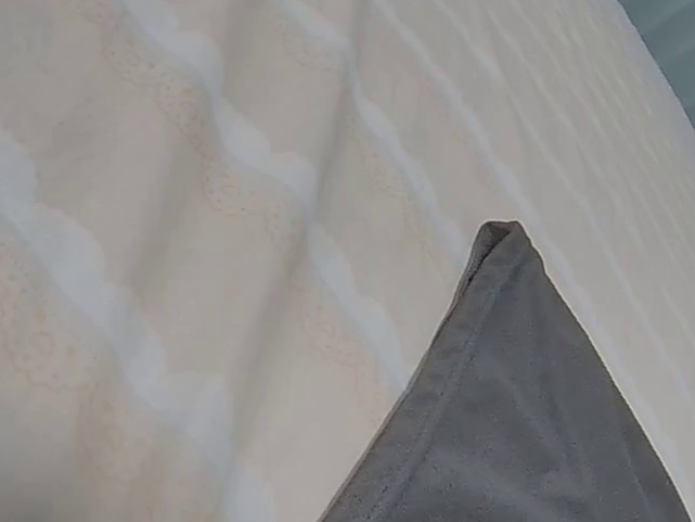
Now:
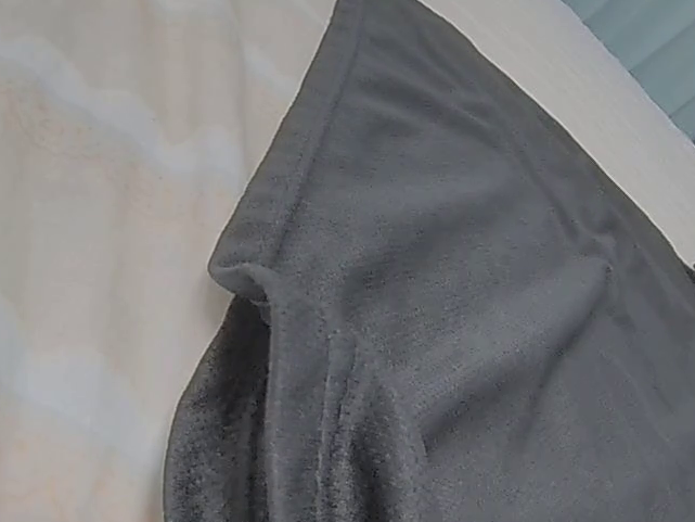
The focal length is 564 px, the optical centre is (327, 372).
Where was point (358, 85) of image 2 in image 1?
out of view
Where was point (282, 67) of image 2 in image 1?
[290, 505]
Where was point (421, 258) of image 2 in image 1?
out of view
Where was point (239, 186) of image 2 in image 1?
out of view
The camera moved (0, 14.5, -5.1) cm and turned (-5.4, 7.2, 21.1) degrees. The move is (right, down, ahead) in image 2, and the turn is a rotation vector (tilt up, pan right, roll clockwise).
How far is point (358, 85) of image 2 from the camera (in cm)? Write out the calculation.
Same point in image 1: out of view, so can't triangulate
Depth by eye ≈ 22.5 cm
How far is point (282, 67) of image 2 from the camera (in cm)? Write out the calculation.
Same point in image 1: (290, 505)
Lens distortion: too large to triangulate
Depth by eye ≈ 20.3 cm
